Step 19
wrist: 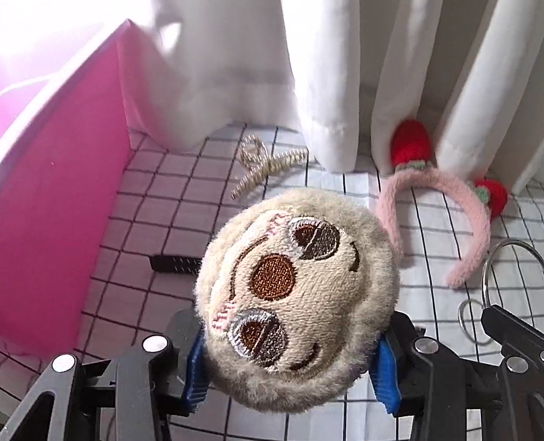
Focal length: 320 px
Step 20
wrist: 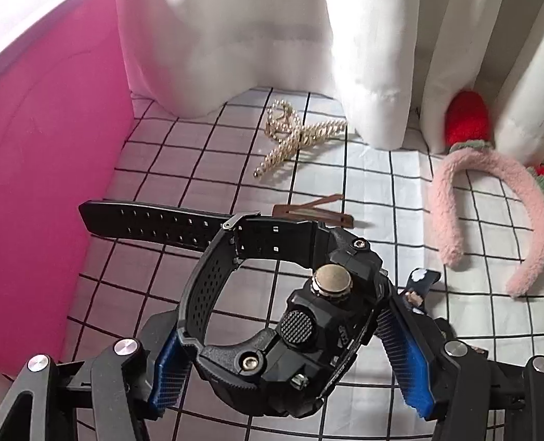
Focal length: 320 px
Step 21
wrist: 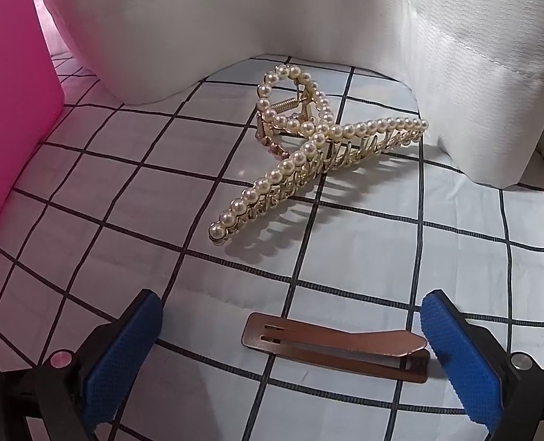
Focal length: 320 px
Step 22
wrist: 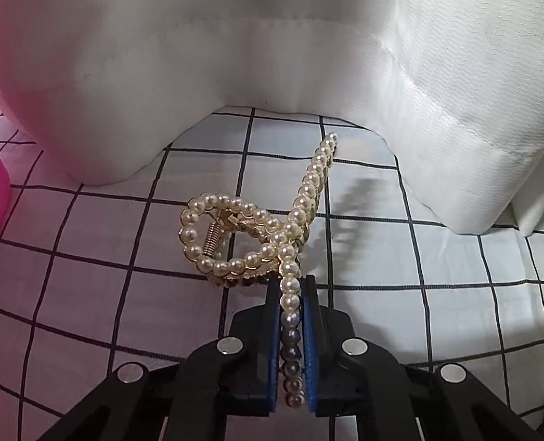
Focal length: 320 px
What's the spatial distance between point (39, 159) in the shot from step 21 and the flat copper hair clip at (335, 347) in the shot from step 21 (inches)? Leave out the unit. 8.1
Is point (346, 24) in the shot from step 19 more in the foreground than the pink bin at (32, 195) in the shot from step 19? no
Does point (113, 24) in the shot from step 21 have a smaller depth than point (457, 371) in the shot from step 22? no
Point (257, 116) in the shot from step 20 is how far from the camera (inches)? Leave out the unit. 13.4
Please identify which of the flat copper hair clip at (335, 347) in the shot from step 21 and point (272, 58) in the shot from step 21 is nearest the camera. flat copper hair clip at (335, 347) in the shot from step 21
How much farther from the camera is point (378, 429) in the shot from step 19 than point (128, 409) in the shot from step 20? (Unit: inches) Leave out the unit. 6.2
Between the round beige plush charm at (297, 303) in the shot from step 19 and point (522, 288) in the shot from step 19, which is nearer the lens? round beige plush charm at (297, 303) in the shot from step 19
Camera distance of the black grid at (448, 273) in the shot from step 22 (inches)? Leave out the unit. 5.9
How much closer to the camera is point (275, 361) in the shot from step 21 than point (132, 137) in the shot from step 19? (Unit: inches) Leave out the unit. 12.7
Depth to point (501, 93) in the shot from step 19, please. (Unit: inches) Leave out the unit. 10.4
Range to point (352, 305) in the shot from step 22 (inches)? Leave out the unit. 5.5
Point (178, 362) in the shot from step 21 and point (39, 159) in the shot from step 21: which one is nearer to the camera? point (178, 362) in the shot from step 21
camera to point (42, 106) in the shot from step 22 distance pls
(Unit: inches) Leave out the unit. 4.7
